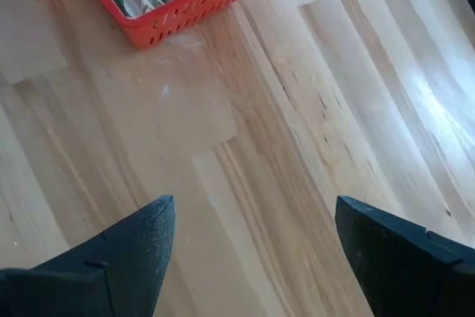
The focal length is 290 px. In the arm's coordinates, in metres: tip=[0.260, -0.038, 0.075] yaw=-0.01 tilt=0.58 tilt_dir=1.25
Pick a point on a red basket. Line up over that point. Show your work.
Red basket: pixel (172, 17)
Going straight down, the gripper lands at: (222, 208)
Offset right in the image ≈ -0.037 m
Offset up in the image ≈ 0.111 m
Image right, in the arm's axes = (cos(yaw), sin(yaw)) = (cos(-0.01), sin(-0.01)) = (1.000, -0.010)
Image up, in the arm's axes = (-sin(yaw), cos(yaw)) = (0.010, 1.000)
Move = offset right · image right + offset up · image up = -0.037 · (1.000, -0.010) + 0.111 · (0.010, 1.000) = (-0.036, 0.111) m
Target = tip + move = (0.260, -0.038) + (-0.036, 0.111) = (0.224, 0.073) m
Distance to move = √((-0.036)² + 0.111²) = 0.117 m
Already lined up (within 0.02 m)? 0.117 ≥ 0.02, so no
